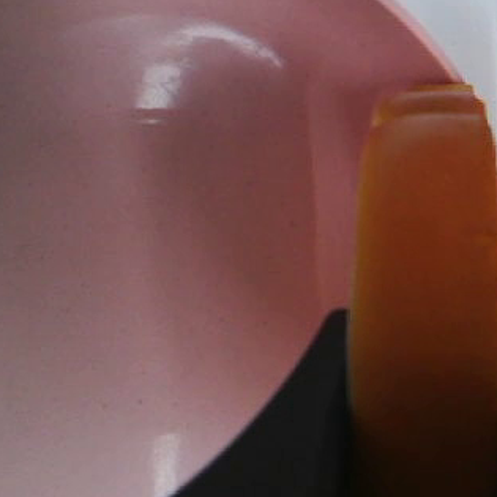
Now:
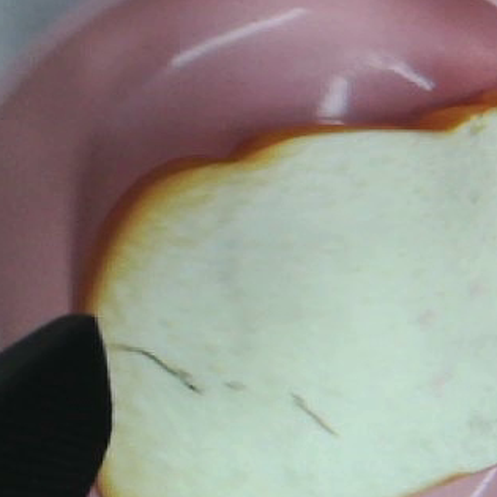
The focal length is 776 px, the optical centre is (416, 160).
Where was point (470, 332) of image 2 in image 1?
hidden
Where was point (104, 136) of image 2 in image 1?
out of view
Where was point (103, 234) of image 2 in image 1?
out of view
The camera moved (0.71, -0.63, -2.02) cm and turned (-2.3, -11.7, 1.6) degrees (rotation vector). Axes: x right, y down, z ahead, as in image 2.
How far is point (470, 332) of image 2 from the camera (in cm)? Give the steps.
Same point in image 1: hidden, so can't triangulate
Estimated depth ≈ 21.5 cm
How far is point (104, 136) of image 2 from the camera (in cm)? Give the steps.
Same point in image 1: out of view, so can't triangulate
Estimated depth ≈ 18.2 cm
